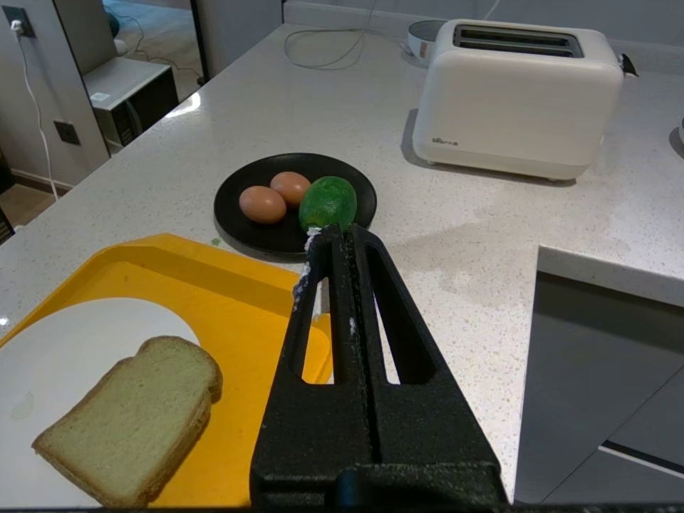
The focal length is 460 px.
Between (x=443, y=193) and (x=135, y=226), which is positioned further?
(x=443, y=193)

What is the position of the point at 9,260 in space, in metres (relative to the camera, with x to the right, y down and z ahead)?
(-0.391, 0.004, 0.504)

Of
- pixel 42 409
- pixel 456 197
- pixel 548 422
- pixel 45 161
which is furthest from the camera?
pixel 45 161

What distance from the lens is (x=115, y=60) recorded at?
2.221 meters

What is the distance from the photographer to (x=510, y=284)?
52.0 cm

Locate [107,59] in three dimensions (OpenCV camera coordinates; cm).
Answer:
(-118.1, -99.7, 221.6)

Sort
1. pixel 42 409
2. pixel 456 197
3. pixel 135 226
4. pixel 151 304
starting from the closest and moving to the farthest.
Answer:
pixel 42 409, pixel 151 304, pixel 135 226, pixel 456 197

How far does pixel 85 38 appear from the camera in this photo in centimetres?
203.7

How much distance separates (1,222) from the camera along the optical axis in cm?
155.7

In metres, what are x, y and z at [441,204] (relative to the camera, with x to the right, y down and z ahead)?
(0.129, -0.069, 0.616)

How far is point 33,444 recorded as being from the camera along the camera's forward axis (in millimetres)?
334

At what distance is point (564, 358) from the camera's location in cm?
70.3

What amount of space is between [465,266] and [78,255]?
450mm

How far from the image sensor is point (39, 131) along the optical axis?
5.646 ft

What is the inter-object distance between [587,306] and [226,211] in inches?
19.05

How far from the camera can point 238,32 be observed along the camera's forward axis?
1.179 m

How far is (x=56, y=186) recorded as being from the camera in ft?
6.306

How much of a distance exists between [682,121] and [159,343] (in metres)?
0.795

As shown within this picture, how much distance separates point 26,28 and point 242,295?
1.514 metres

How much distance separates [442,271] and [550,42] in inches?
12.87

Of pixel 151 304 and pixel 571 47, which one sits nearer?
pixel 151 304

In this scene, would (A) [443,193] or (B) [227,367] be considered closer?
(B) [227,367]

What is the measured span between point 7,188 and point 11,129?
1.153 feet
